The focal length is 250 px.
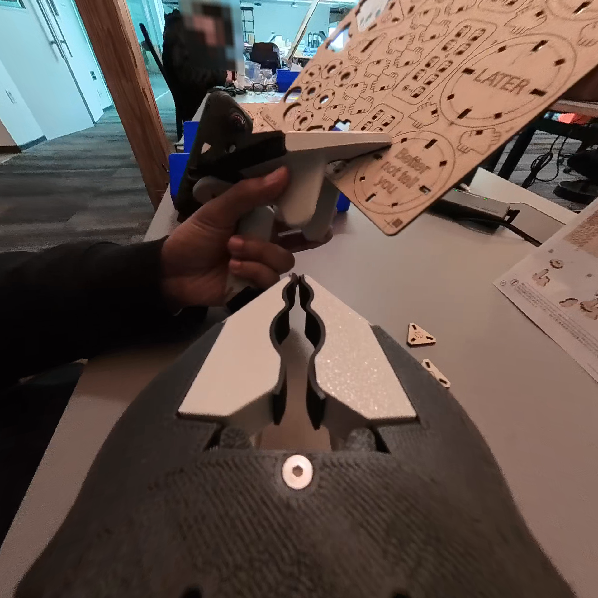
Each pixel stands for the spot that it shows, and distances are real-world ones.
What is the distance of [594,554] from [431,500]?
0.206 metres

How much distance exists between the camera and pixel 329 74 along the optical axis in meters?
0.196

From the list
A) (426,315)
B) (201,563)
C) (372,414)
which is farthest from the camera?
(426,315)

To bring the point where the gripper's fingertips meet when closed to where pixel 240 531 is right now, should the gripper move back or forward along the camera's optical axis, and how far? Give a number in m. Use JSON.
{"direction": "back", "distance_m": 0.110}

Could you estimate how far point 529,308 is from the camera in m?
0.275

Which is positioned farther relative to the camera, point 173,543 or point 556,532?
point 556,532

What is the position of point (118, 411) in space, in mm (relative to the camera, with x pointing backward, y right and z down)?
(-193, -139, 87)

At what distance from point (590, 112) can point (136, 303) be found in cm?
206.2

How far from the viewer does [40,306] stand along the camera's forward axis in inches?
7.69

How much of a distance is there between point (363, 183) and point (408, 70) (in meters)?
0.078

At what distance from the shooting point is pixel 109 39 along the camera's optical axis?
3.935ft

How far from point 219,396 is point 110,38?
6.288 feet

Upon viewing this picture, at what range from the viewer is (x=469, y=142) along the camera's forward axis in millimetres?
128

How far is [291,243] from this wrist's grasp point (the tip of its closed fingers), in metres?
0.079

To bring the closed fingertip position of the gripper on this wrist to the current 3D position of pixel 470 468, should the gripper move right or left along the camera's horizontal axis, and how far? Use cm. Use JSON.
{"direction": "right", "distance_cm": 3.7}

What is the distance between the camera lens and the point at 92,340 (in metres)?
0.213

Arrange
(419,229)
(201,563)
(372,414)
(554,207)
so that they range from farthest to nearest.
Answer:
1. (554,207)
2. (419,229)
3. (372,414)
4. (201,563)

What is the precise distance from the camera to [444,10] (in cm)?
15.6

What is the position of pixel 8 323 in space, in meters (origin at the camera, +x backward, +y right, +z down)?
(-0.194, -0.225, 0.019)

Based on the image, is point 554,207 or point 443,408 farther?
point 554,207

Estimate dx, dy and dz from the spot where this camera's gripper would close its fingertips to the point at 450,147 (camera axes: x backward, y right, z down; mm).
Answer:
(21, 80, -65)

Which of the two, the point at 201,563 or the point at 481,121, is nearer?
the point at 201,563

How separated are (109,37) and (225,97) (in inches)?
65.85

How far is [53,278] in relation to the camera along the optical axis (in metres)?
0.195

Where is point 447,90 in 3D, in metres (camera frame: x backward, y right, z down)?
(-0.141, 0.083, -0.117)

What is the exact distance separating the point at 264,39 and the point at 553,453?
6356mm

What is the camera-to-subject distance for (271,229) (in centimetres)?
20.5
